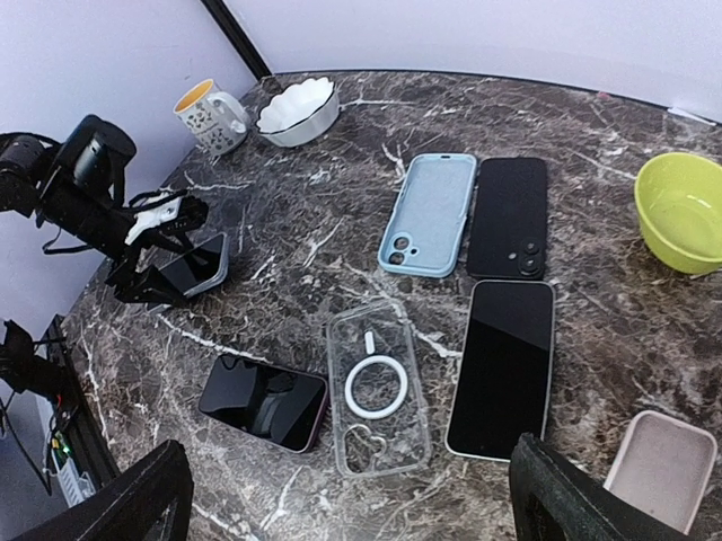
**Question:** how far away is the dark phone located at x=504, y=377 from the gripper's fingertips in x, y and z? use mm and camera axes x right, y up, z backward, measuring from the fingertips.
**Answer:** (115, -27, -173)

